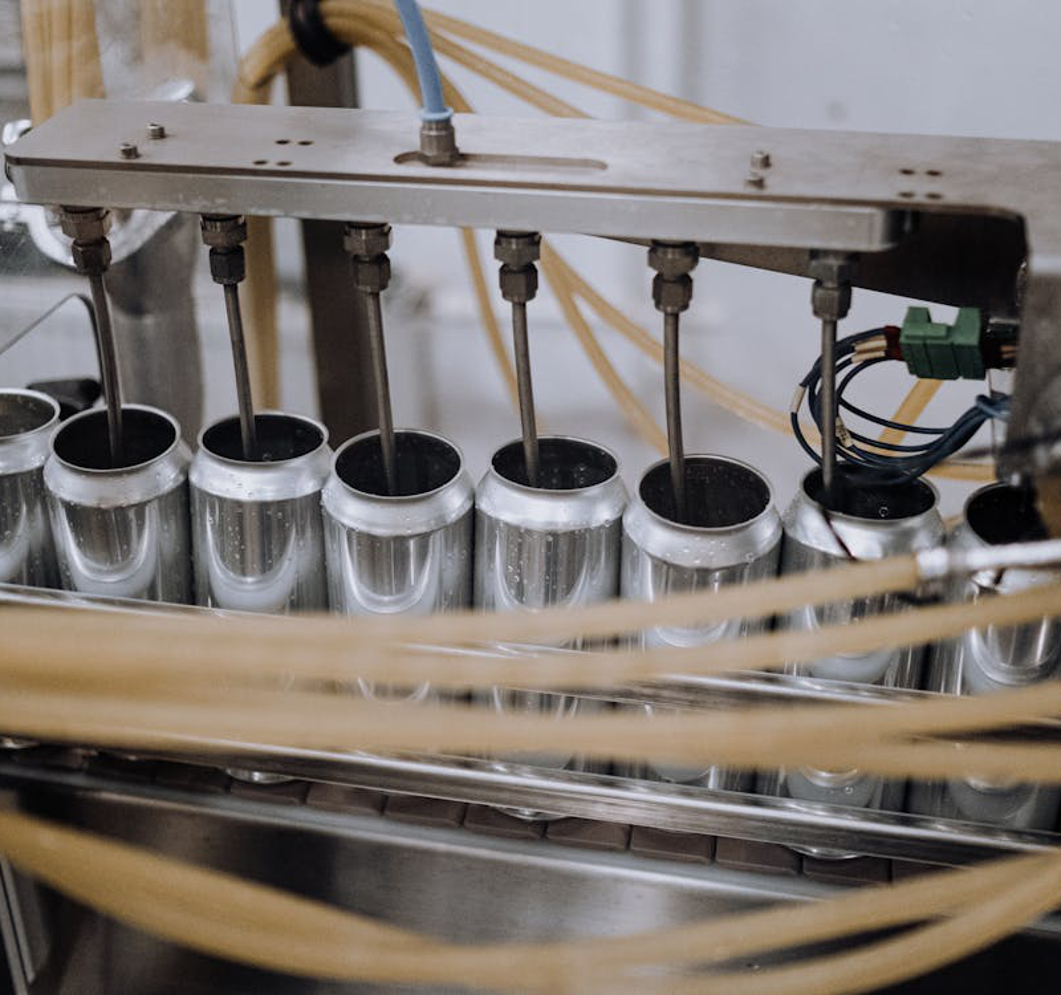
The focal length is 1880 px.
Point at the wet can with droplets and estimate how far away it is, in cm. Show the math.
Pixel: (890, 666)
Edge pixels: (829, 855), (864, 480)
Span in the image = sqrt((864 - 829)^2 + (855 - 480)^2) = 377 px
Real span ≈ 15.7 cm
Depth = focal length * real span / span in the image = 1880 * 15.7 / 377 = 78.3 cm
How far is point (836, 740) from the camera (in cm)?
65.6
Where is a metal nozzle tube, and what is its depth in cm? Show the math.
Pixel: (674, 414)
Edge pixels: (669, 313), (679, 520)
Span in the image = sqrt((679 - 669)^2 + (520 - 313)^2) = 207 px
Real span ≈ 8.6 cm
Depth = focal length * real span / span in the image = 1880 * 8.6 / 207 = 78.1 cm
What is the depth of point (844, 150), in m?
0.780
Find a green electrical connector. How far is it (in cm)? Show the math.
Pixel: (943, 345)
Edge pixels: (899, 333), (983, 357)
Span in the image = sqrt((983 - 899)^2 + (357 - 333)^2) = 87 px
Real span ≈ 3.4 cm
Depth = focal length * real span / span in the image = 1880 * 3.4 / 87 = 73.5 cm
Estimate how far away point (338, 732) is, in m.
0.650
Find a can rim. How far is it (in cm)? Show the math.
Pixel: (865, 516)
Edge pixels: (799, 492), (938, 510)
Span in the image = sqrt((938 - 799)^2 + (510 - 492)^2) = 140 px
Real span ≈ 5.8 cm
Depth = focal length * real span / span in the image = 1880 * 5.8 / 140 = 77.9 cm
